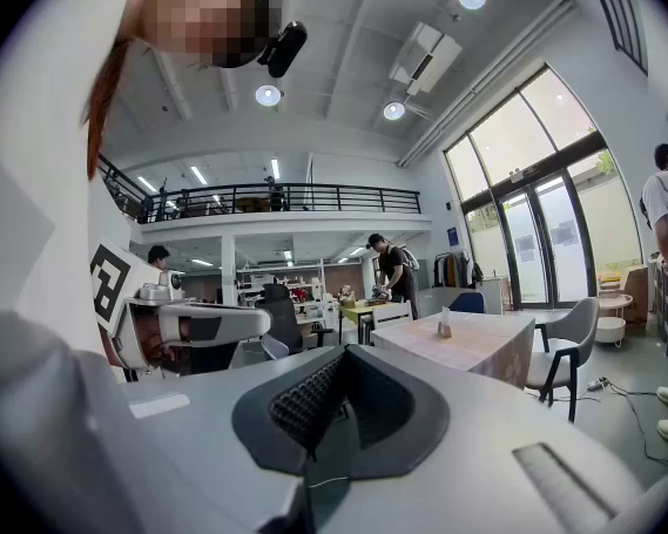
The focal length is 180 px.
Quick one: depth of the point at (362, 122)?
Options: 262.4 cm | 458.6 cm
458.6 cm
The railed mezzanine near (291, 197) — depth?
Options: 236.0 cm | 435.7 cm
435.7 cm
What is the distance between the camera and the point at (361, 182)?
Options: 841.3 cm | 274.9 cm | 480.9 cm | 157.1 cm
480.9 cm
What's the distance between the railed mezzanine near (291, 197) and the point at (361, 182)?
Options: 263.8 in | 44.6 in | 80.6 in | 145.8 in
80.6 in
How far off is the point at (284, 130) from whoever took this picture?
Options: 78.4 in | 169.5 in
169.5 in
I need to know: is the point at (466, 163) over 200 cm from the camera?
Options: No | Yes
Yes
